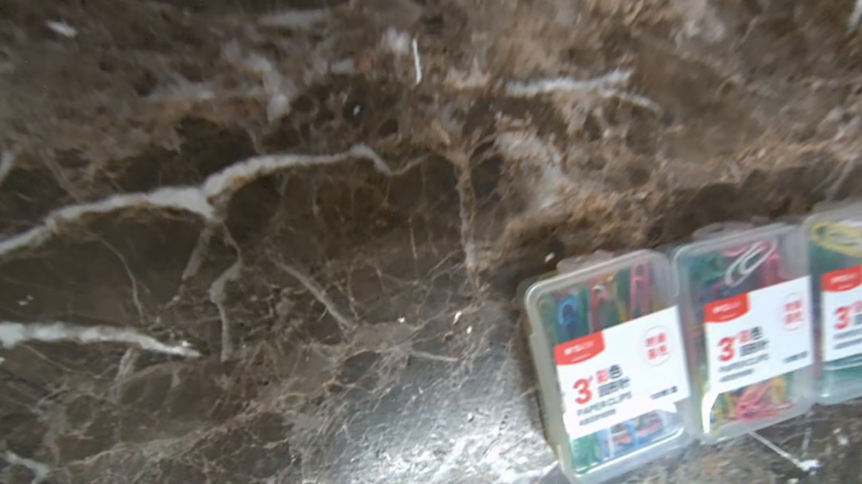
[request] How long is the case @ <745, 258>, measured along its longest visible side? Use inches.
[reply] 2.9 inches.
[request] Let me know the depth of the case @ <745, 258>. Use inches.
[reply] 6.9 inches.
